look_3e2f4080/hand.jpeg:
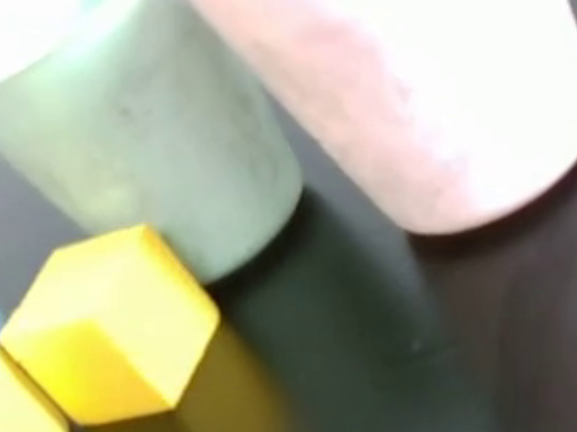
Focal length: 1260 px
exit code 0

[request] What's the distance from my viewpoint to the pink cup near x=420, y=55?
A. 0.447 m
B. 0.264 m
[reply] B. 0.264 m
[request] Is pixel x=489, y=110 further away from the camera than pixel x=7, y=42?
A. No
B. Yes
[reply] A. No
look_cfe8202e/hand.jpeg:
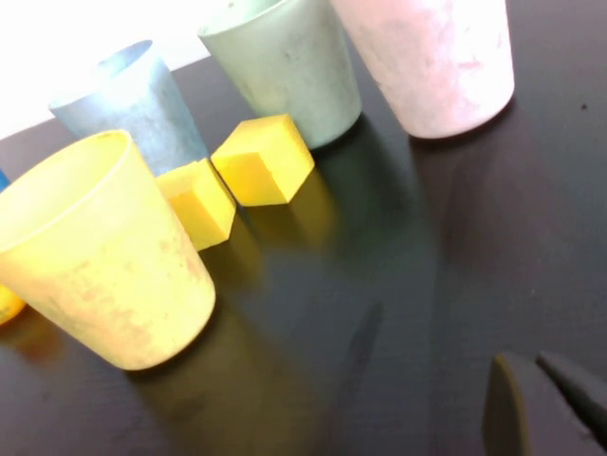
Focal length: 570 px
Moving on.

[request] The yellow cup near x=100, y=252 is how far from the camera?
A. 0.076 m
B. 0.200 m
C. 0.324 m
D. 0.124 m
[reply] B. 0.200 m
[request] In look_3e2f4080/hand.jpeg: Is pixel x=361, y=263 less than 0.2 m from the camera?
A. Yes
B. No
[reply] B. No
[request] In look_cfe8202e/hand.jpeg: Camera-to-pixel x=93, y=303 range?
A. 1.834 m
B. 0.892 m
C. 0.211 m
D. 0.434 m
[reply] C. 0.211 m
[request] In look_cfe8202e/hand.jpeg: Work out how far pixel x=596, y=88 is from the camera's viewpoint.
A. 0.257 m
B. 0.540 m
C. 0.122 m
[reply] A. 0.257 m
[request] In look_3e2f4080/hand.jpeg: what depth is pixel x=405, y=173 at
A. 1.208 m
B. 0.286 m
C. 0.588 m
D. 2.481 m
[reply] B. 0.286 m
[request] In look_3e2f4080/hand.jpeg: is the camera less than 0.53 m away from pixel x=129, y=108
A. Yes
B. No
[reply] A. Yes
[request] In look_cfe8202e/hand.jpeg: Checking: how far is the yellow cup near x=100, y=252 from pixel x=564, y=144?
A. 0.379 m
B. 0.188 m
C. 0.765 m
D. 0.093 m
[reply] B. 0.188 m
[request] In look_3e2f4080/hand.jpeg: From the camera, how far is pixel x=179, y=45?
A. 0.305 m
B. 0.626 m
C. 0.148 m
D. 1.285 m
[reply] A. 0.305 m
